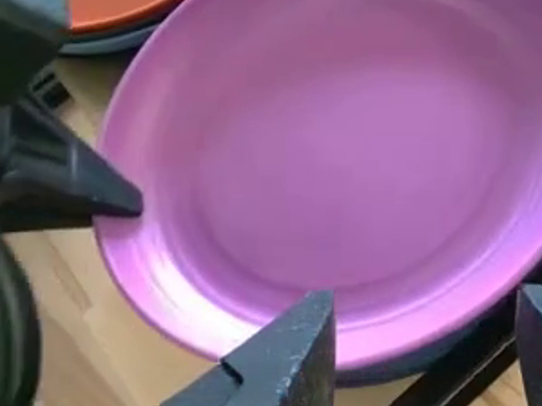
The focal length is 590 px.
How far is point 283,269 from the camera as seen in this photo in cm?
24.2

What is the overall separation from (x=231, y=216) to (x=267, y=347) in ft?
0.580

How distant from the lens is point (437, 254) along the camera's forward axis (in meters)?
0.224

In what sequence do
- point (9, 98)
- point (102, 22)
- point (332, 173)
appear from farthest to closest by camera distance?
1. point (102, 22)
2. point (332, 173)
3. point (9, 98)

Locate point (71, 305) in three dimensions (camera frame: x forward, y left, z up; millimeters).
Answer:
(470, 146, -77)

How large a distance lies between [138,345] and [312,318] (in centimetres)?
37.5

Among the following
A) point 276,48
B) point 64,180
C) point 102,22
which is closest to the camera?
point 64,180

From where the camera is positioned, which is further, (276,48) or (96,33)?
(96,33)

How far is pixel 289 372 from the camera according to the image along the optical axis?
0.233ft

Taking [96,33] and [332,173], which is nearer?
[332,173]

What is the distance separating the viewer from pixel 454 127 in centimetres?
22.1

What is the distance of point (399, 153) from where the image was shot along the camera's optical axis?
232 millimetres

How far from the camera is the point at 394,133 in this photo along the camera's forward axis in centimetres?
23.3

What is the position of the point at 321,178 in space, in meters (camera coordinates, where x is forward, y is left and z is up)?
(0.244, -0.022, 0.010)

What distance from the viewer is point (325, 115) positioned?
24.7 cm

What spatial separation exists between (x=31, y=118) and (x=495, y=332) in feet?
0.589

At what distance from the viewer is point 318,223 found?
24.3 centimetres

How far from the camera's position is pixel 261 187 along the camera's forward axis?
0.835 ft

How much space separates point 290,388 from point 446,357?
15.4 centimetres

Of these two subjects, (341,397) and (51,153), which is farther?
(341,397)

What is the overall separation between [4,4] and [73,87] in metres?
0.215

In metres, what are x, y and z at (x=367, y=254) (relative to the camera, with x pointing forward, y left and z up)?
(0.235, -0.039, -0.021)

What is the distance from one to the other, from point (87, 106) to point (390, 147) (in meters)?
0.185
